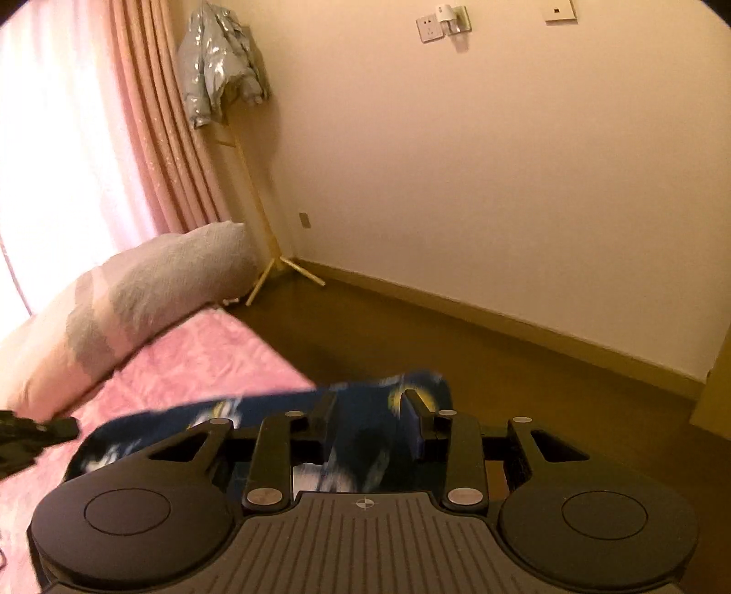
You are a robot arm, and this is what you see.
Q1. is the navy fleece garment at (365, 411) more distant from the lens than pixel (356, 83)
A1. No

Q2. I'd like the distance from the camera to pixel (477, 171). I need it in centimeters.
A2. 91.4

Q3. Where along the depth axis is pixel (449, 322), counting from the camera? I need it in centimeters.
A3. 127.6

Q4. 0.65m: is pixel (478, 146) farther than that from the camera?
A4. Yes

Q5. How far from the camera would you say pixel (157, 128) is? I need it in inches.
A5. 52.0

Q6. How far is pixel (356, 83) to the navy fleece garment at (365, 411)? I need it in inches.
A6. 47.3

